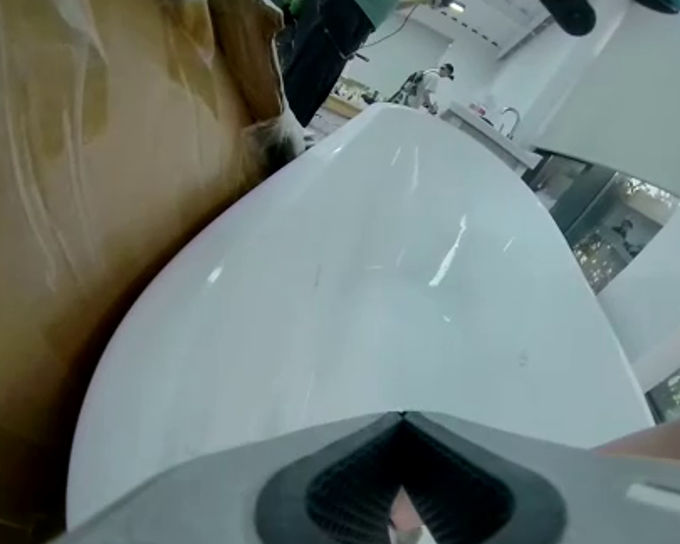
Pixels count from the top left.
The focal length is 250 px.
| far object pixel x=593, y=408 vs pixel x=635, y=217 | pixel x=635, y=217 |
| depth to pixel x=504, y=120 | 130 centimetres |
| direct distance pixel x=635, y=217–pixel x=601, y=210 | 18 centimetres |
| Euclidean distance pixel x=504, y=120 to pixel x=583, y=220 | 85 centimetres |
| depth to pixel x=573, y=212 | 94 centimetres |
| pixel x=551, y=180 to pixel x=593, y=408 straight line | 173 centimetres |
| pixel x=551, y=180 observed depth | 133 centimetres |
